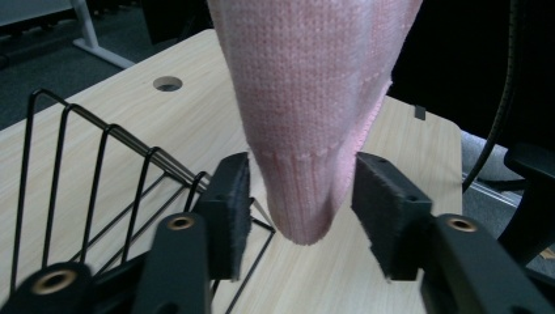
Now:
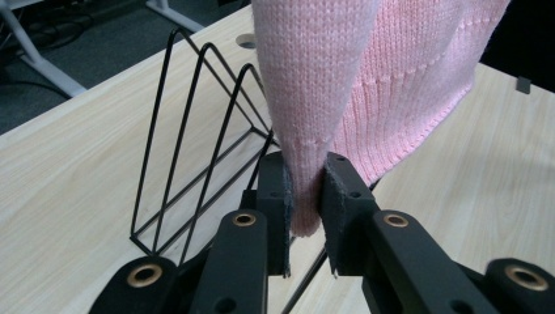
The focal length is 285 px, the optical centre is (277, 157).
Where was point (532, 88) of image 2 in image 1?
[427, 115]
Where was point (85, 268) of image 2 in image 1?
out of view
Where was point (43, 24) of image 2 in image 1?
out of view
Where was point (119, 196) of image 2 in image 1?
[2, 266]
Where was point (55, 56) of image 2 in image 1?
out of view
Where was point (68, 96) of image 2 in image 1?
out of view
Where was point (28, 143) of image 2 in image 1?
out of view
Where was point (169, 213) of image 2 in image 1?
hidden
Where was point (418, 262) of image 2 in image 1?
on the gripper
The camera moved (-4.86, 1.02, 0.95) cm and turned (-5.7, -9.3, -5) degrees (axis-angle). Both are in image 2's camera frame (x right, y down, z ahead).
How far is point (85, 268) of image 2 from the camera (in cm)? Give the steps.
Match in image 1: out of view, so can't triangulate
Estimated depth ≈ 25.6 cm
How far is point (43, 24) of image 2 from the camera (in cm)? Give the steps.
Match in image 1: out of view, so can't triangulate
Estimated depth ≈ 151.5 cm
